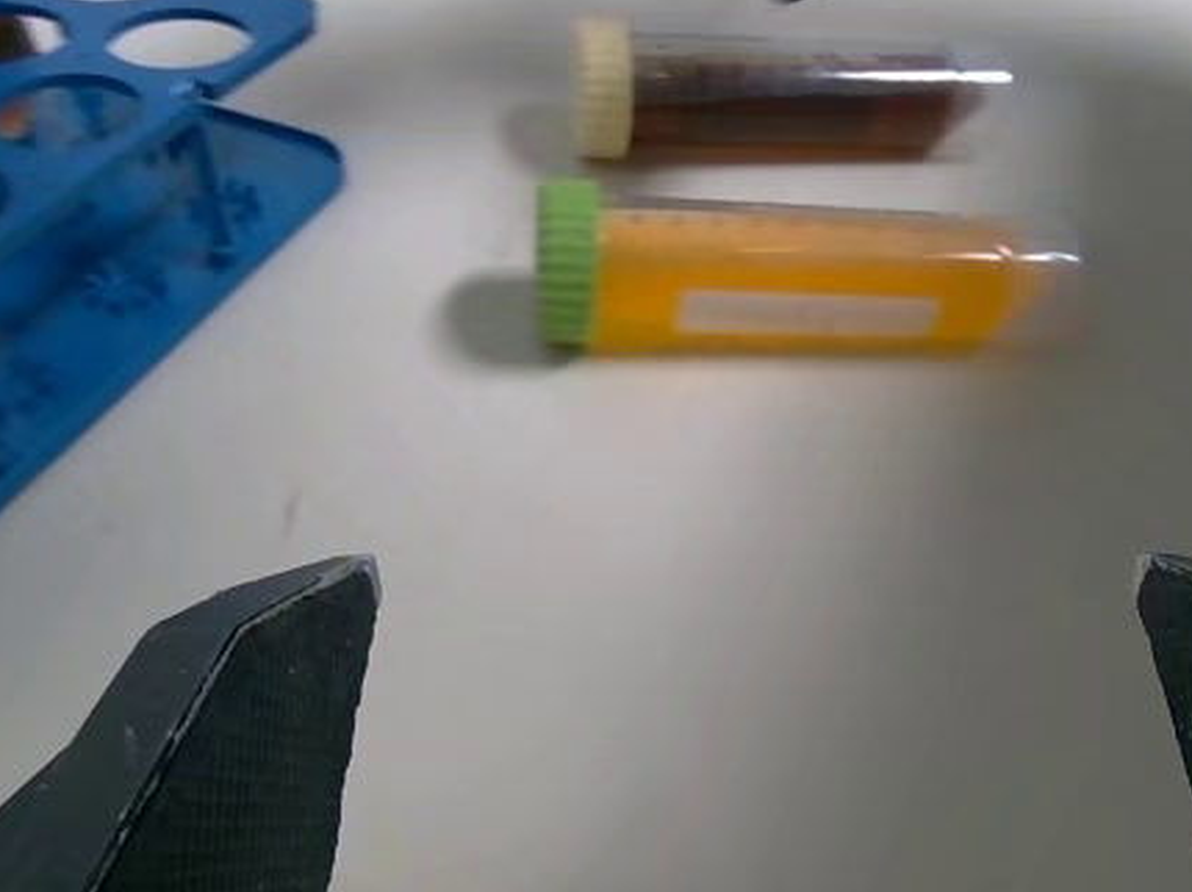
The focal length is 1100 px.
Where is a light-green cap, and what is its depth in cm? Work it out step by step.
Location: (566, 239)
Opposite edges: (569, 181), (569, 347)
Span in the image = 347 − 181 = 166 px
Actual span ≈ 3.5 cm
Distance = focal length × actual span / span in the image = 1100 × 3.5 / 166 = 23.2 cm
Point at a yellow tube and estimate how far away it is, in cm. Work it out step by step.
Location: (641, 275)
Opposite edges: (796, 349), (809, 208)
Span in the image = √((809 − 796)² + (349 − 208)²) = 142 px
Actual span ≈ 3.1 cm
Distance = focal length × actual span / span in the image = 1100 × 3.1 / 142 = 24.0 cm
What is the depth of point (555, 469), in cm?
21.6
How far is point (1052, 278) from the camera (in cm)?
24.5
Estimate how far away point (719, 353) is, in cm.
24.3
